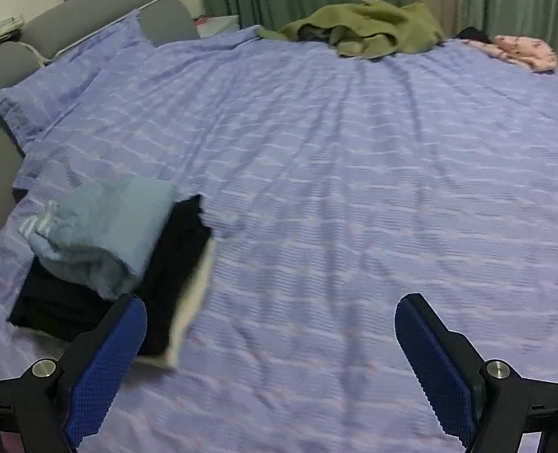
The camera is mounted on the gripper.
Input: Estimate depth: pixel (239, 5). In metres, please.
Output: 1.991 meters
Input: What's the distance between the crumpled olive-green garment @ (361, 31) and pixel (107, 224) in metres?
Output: 1.150 meters
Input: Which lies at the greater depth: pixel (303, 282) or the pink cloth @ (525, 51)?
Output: the pink cloth @ (525, 51)
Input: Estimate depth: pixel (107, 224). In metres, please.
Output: 0.410 meters
